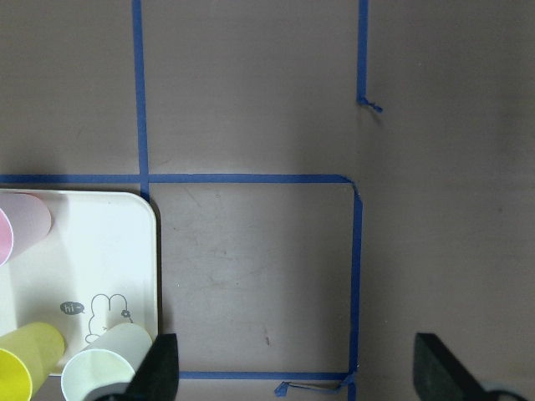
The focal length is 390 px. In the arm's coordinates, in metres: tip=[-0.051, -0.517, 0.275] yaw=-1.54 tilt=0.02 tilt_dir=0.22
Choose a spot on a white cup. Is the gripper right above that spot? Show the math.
White cup: at (94, 363)
Spot straight below the gripper: (283, 230)
Error right in the image ≈ -0.210 m
Error up in the image ≈ -0.141 m
Image right, in the arm's axes = (cos(yaw), sin(yaw)) = (cos(-1.54), sin(-1.54)) = (0.031, -1.000)
Image up, in the arm's axes = (-sin(yaw), cos(yaw)) = (1.000, 0.031)
Move = error right × image right + error up × image up = -0.210 × (0.031, -1.000) + (-0.141) × (1.000, 0.031) = (-0.148, 0.206) m
New position = tip + move = (-0.051, -0.517) + (-0.148, 0.206) = (-0.199, -0.311) m
Length of the move = √((-0.148)² + 0.206²) = 0.254 m
Lined up (within 0.02 m)? 0.254 ≥ 0.02, so no
